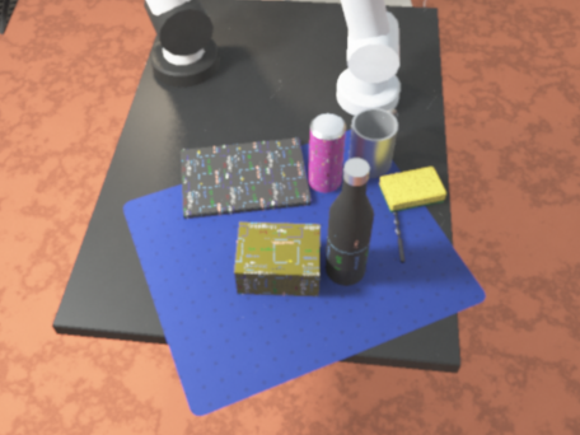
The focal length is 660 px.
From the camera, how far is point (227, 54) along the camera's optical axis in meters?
1.27

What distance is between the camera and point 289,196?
1.05 meters

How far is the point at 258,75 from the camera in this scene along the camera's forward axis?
4.056ft

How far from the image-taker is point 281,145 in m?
1.11

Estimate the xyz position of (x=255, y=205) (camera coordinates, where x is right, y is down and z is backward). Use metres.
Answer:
(-0.056, -0.019, -1.039)

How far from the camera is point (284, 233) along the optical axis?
3.106ft

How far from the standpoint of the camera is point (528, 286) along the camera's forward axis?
176.7 centimetres

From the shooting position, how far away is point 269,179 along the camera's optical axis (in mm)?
1069

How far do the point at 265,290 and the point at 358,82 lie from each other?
0.42 metres

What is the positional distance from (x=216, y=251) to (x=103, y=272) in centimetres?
17.2

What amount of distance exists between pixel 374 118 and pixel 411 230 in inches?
7.65

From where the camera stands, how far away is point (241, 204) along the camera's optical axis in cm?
104.0

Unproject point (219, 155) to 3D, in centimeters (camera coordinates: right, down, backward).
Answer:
(-11.9, -10.4, -110.1)

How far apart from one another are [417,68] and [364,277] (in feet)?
1.58

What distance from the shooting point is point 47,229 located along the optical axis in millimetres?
1884

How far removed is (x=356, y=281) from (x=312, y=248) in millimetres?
88

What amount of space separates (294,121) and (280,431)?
76.8 cm

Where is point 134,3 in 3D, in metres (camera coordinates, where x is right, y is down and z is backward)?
(-0.611, -0.840, -2.524)
